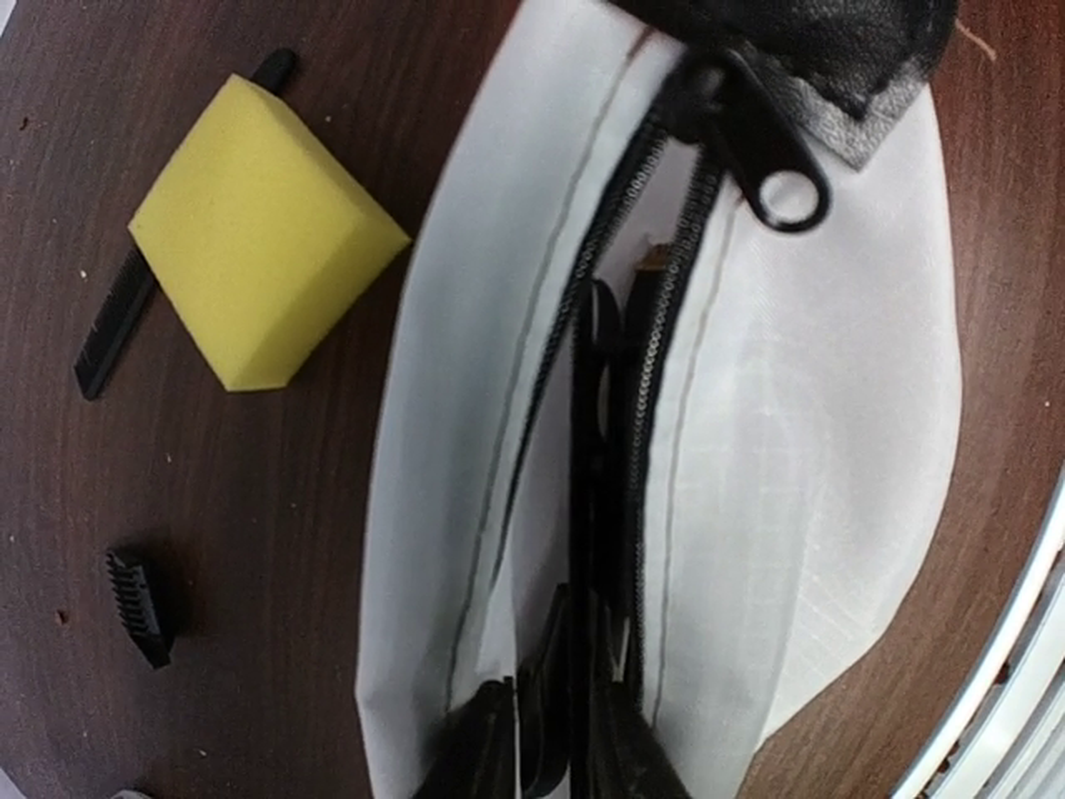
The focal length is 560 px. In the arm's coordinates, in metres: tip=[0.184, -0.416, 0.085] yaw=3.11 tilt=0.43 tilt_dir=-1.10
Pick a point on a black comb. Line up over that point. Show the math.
Black comb: pixel (135, 581)
Spot straight below the gripper: (607, 579)
Error right in the image ≈ -0.211 m
Error up in the image ≈ -0.030 m
Image right, in the arm's axes = (cos(yaw), sin(yaw)) = (cos(3.11), sin(3.11)) = (-1.000, 0.032)
Image up, in the arm's axes = (-sin(yaw), cos(yaw)) = (-0.032, -1.000)
Move = error right × image right + error up × image up = -0.211 × (-1.000, 0.032) + (-0.030) × (-0.032, -1.000) = (0.212, 0.023) m
Target = tip + move = (0.184, -0.416) + (0.212, 0.023) = (0.396, -0.393) m
Distance to move = √(0.212² + 0.023²) = 0.213 m
Lined up before the move (within 0.02 m)? 0.213 ≥ 0.02, so no
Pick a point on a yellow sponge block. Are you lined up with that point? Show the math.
Yellow sponge block: pixel (260, 237)
Spot straight below the gripper: (607, 579)
Error right in the image ≈ -0.096 m
Error up in the image ≈ 0.102 m
Image right, in the arm's axes = (cos(yaw), sin(yaw)) = (cos(3.11), sin(3.11)) = (-1.000, 0.032)
Image up, in the arm's axes = (-sin(yaw), cos(yaw)) = (-0.032, -1.000)
Move = error right × image right + error up × image up = -0.096 × (-1.000, 0.032) + 0.102 × (-0.032, -1.000) = (0.093, -0.105) m
Target = tip + move = (0.184, -0.416) + (0.093, -0.105) = (0.277, -0.521) m
Distance to move = √(0.093² + (-0.105)²) = 0.140 m
Lined up (within 0.02 m)? 0.140 ≥ 0.02, so no
